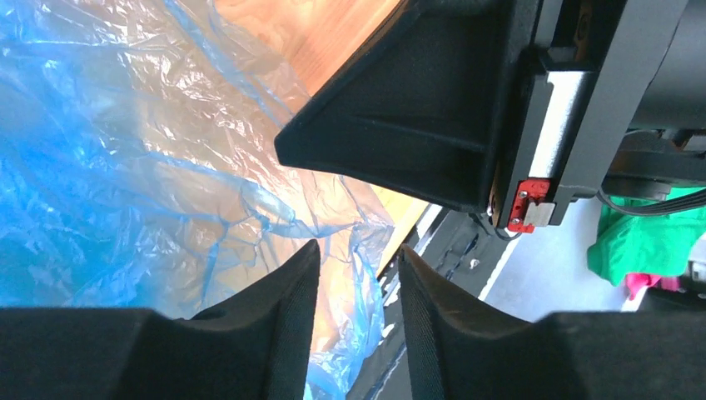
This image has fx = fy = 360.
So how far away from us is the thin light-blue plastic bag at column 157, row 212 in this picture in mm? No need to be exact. 180 millimetres.
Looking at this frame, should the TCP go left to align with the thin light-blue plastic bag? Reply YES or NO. YES.
